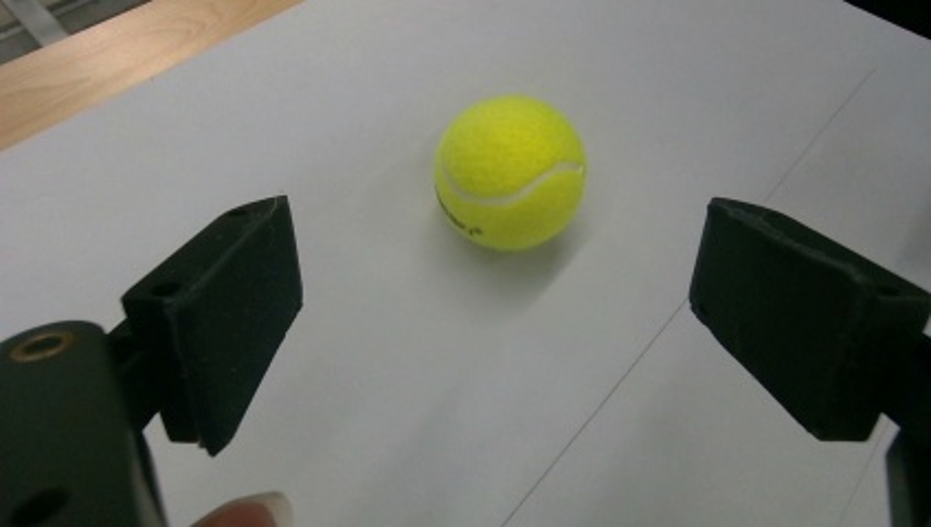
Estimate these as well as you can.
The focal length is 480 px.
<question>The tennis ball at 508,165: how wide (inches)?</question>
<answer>2.4 in</answer>
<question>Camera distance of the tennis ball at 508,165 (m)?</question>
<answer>0.180 m</answer>
